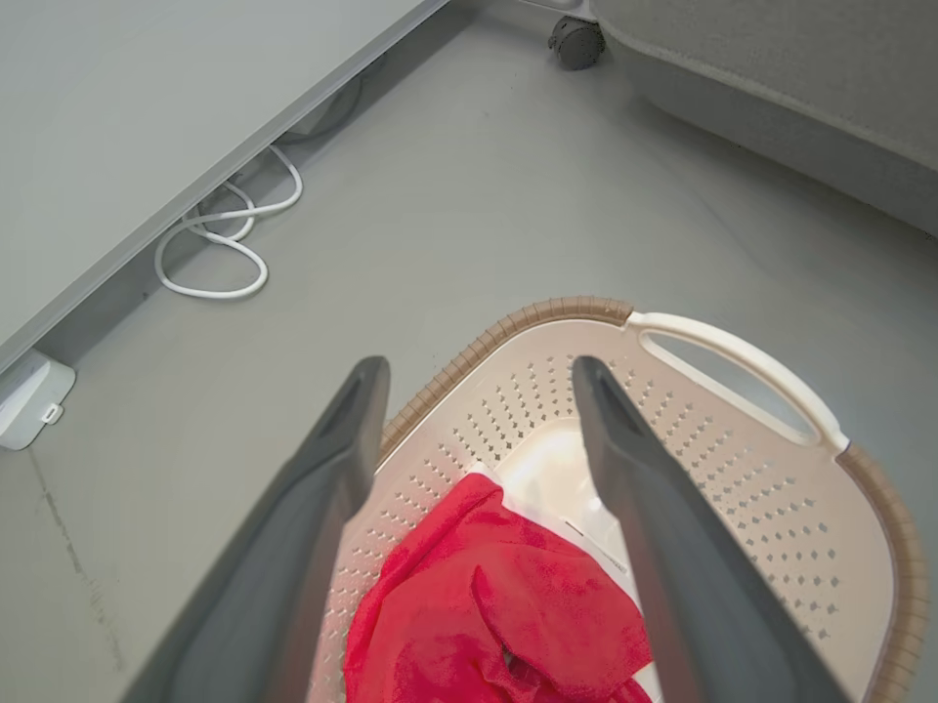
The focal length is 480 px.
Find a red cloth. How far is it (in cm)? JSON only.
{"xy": [489, 589], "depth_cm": 26.6}
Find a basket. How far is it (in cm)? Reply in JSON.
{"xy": [796, 489], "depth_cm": 24.9}
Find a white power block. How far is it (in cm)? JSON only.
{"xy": [11, 411], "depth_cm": 44.7}
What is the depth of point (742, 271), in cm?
43.5
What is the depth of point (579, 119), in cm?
54.9
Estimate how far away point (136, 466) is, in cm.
43.5
